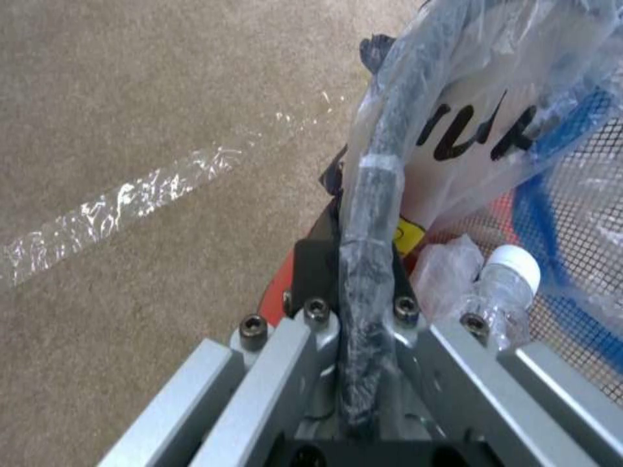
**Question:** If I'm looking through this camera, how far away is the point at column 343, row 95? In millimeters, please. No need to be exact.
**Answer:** roughly 630 millimetres

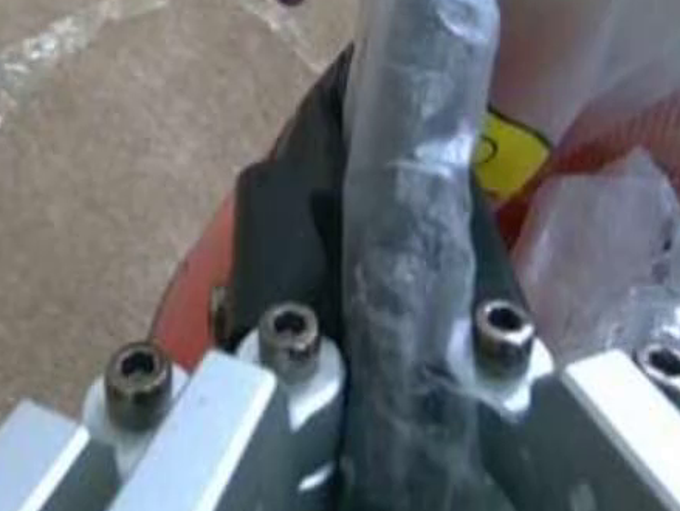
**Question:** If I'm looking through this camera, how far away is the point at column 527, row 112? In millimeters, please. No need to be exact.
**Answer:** roughly 176 millimetres

